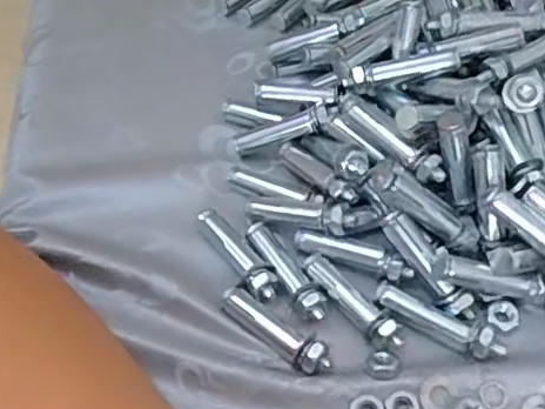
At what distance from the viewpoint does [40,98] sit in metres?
0.402

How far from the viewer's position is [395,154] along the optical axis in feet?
1.065

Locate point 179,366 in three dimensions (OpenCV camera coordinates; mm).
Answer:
(-39, 68, 297)

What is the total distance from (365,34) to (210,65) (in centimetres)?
9.4

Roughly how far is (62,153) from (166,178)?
0.061m

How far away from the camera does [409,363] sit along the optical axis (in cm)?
29.9

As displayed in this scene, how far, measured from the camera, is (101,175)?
0.366 meters

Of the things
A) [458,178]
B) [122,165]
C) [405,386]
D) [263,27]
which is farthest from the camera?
[263,27]

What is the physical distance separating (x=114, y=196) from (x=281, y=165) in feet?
0.283

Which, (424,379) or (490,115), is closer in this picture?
(424,379)

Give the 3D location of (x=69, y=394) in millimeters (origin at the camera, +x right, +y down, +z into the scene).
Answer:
(-68, 64, 237)

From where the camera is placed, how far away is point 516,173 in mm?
313

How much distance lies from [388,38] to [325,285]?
5.41 inches

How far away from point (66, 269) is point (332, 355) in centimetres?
12.6

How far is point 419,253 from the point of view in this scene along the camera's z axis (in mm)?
311

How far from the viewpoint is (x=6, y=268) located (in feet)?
0.891

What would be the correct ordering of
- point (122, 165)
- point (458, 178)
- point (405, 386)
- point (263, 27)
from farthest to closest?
point (263, 27), point (122, 165), point (458, 178), point (405, 386)

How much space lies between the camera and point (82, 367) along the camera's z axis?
0.811 ft

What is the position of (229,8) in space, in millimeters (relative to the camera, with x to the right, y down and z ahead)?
(-27, -121, 436)

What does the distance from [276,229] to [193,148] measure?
0.236 feet

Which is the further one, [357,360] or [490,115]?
[490,115]

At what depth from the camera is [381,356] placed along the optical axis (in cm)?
29.7
